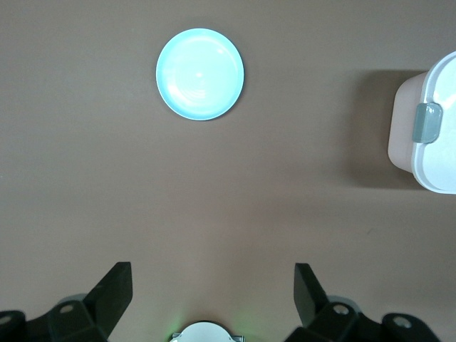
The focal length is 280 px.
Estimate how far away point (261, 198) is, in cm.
64.5
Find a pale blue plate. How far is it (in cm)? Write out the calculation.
Pixel: (200, 73)
Edges: (200, 28), (200, 120)
Apparent size = 120 - 28 = 92 px
True size ≈ 18.5 cm
Distance from the camera = focal length × true size / apparent size = 280 × 18.5 / 92 = 56.3 cm
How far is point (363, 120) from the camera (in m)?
0.604
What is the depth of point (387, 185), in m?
0.630
